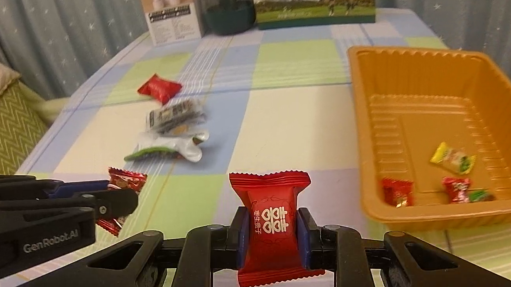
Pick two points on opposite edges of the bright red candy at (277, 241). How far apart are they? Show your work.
True span ≈ 5.4 cm
Endpoints: (270, 174), (282, 281)
Apparent span = sqrt((282 - 270)^2 + (281 - 174)^2) = 108 px
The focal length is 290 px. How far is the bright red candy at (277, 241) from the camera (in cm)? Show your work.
Distance from the camera = focal length * true span / apparent span = 290 * 5.4 / 108 = 14.5 cm
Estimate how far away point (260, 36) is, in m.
0.61
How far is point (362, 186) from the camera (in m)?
0.20
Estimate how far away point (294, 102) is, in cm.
40.4
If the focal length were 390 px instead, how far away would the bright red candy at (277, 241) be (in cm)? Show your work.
Distance from the camera = focal length * true span / apparent span = 390 * 5.4 / 108 = 19.5 cm
